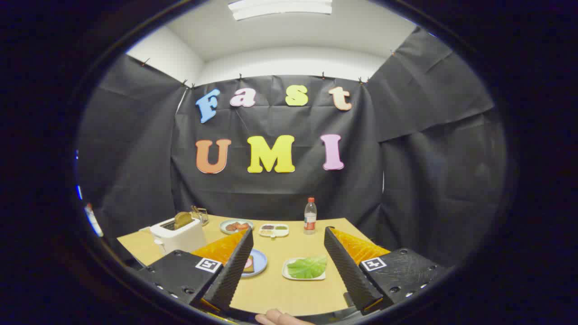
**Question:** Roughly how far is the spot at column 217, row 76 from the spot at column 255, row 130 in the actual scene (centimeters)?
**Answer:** 86.8 centimeters

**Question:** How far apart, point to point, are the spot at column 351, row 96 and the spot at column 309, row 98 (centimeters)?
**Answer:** 38.4 centimeters

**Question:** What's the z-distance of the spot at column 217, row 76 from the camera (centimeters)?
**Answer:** 105.0 centimeters

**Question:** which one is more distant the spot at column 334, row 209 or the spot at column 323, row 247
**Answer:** The spot at column 334, row 209

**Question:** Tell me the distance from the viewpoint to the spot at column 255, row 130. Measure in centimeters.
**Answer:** 105.9 centimeters

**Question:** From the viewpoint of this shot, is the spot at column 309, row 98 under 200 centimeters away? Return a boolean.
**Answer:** True

